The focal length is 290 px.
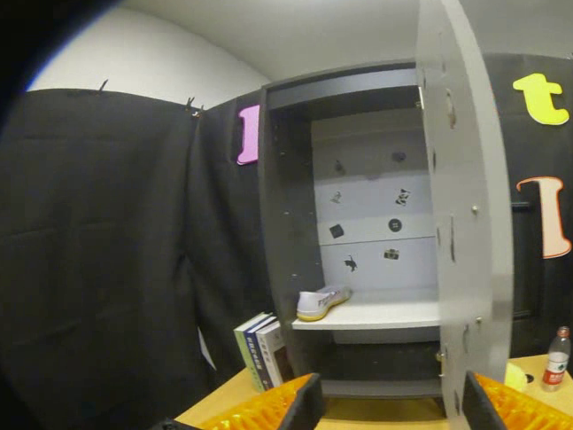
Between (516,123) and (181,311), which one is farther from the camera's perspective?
(181,311)

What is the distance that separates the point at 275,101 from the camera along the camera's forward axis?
9.14 inches

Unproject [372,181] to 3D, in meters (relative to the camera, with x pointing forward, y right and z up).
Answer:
(0.275, 0.082, 0.039)

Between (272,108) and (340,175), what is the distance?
0.348 ft

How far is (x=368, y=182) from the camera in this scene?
27.6cm

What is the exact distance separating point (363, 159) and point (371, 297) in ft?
0.51

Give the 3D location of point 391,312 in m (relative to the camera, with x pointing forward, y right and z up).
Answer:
(0.207, 0.081, -0.089)

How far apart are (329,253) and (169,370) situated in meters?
0.39

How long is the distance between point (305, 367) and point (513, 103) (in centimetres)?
39.8

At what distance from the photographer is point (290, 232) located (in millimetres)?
253

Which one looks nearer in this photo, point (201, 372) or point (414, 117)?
point (414, 117)

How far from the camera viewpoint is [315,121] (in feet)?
0.97

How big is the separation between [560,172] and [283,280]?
1.023ft

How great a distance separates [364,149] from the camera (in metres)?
0.28

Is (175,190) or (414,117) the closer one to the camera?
(414,117)

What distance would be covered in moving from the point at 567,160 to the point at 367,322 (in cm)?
29.2

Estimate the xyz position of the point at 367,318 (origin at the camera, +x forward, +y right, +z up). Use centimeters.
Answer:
(20.6, 6.0, -9.2)

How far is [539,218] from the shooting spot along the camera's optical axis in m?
0.21

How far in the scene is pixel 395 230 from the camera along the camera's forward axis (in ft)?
0.87

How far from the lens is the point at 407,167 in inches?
10.20

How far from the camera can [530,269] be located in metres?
0.22
